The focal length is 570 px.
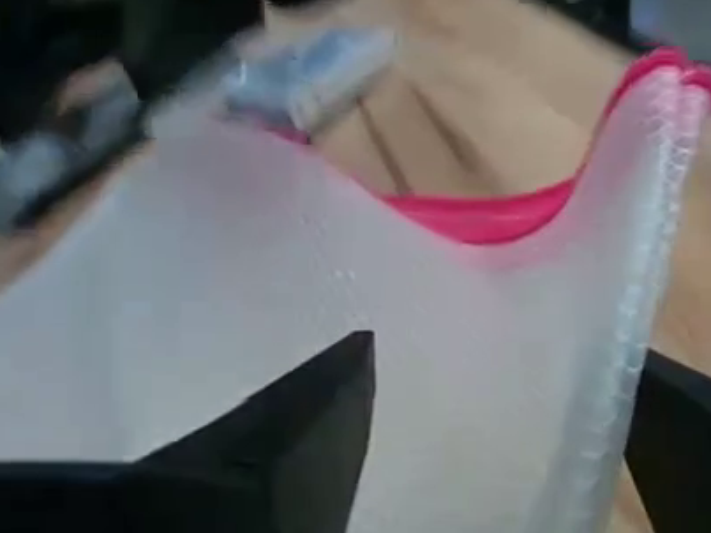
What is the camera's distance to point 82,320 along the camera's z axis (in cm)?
27.9

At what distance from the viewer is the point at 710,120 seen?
9.22 inches

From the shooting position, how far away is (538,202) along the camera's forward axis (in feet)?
0.747

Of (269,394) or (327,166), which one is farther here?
(327,166)

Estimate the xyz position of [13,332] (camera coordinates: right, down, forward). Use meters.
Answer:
(-0.158, 0.031, 0.291)

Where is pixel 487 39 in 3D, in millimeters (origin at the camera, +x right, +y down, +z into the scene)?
(83, -141, 347)

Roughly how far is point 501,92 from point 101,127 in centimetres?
26.4

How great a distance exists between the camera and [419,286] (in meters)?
0.216

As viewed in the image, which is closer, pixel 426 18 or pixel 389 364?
pixel 389 364

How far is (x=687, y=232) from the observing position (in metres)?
0.199

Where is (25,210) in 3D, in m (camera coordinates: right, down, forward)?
(-0.191, -0.033, 0.365)

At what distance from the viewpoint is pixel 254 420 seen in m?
0.072

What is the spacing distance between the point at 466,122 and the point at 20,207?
0.264 metres

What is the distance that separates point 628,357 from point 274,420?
0.059 metres

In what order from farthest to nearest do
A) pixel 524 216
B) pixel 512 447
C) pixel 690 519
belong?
pixel 524 216
pixel 512 447
pixel 690 519

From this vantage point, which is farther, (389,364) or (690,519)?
(389,364)

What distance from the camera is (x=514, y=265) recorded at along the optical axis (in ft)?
0.669

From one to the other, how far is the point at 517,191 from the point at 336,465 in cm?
18.8

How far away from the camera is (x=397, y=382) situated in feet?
0.626

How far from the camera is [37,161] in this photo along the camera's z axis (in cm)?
39.0

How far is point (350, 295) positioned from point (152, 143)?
212 mm

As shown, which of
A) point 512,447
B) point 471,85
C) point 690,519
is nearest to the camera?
point 690,519

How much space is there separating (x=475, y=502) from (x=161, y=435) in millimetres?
118
